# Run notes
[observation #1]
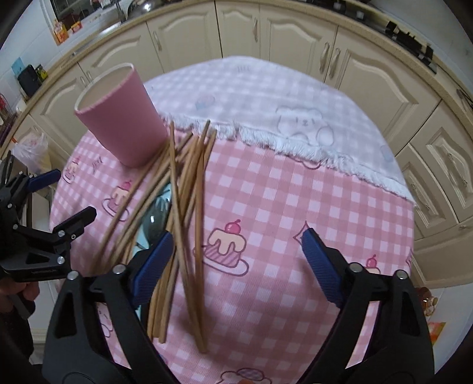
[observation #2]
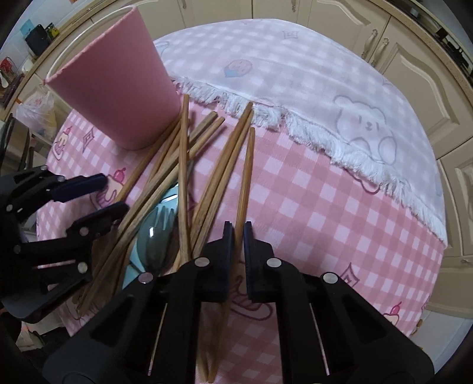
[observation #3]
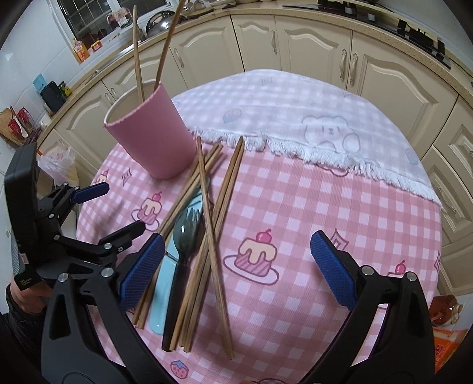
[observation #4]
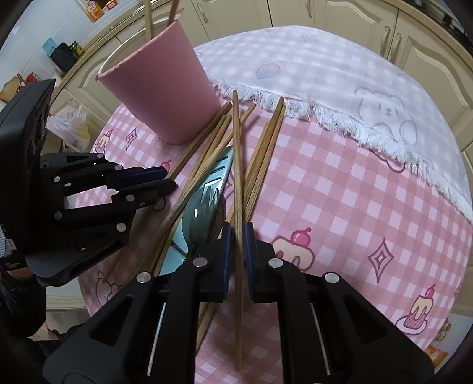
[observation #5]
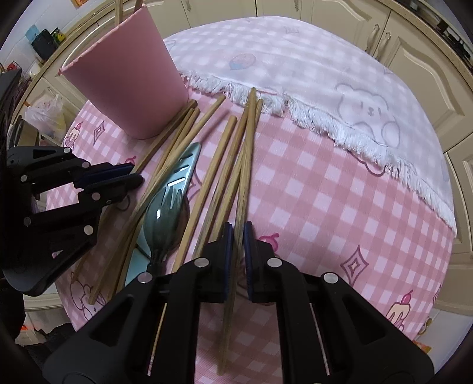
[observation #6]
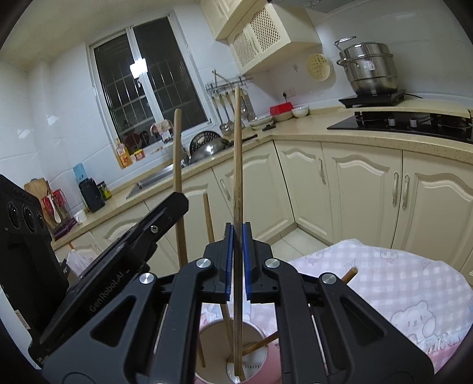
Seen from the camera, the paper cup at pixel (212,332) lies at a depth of 0.14 metres.
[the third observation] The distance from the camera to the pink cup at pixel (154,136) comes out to 0.18 metres.
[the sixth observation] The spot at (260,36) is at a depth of 1.01 metres.
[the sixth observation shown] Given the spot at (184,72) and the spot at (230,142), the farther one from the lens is the spot at (184,72).
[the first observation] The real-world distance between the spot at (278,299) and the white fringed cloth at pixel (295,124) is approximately 0.20 metres.
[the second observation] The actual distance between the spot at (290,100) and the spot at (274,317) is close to 0.18 metres.
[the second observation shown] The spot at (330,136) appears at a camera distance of 0.14 metres.
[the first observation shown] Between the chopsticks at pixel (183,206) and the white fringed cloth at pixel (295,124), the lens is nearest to the chopsticks.
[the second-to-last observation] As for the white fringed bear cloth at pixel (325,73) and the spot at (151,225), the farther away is the white fringed bear cloth at pixel (325,73).
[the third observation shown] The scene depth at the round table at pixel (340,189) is 0.17 metres.
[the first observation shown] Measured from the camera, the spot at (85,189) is 0.21 metres away.
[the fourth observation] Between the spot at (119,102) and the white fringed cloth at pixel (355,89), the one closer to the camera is the white fringed cloth at pixel (355,89).
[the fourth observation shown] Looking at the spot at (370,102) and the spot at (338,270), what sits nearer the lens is the spot at (338,270).
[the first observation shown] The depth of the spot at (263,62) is 0.29 metres.
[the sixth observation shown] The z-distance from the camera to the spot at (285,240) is 1.33 metres.
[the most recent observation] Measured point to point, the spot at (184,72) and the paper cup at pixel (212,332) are 1.79 metres apart.
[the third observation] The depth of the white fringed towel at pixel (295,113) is 0.24 metres.
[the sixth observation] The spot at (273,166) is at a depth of 1.18 metres.
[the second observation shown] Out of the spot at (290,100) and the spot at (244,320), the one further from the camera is the spot at (290,100).
